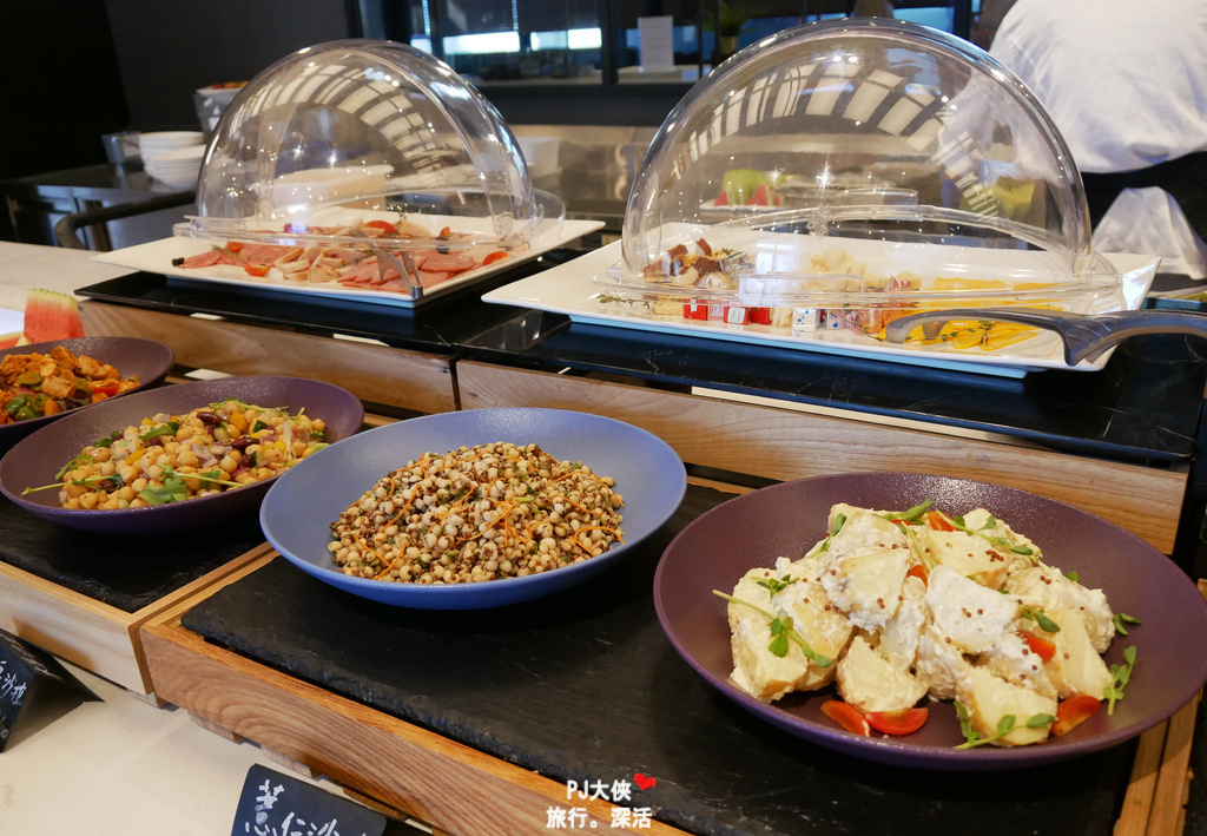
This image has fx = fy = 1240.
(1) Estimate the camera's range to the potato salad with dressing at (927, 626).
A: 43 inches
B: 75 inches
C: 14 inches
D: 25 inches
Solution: D
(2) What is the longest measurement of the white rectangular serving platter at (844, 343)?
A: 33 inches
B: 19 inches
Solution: B
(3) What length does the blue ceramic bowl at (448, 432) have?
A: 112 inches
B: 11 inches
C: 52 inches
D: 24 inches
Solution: B
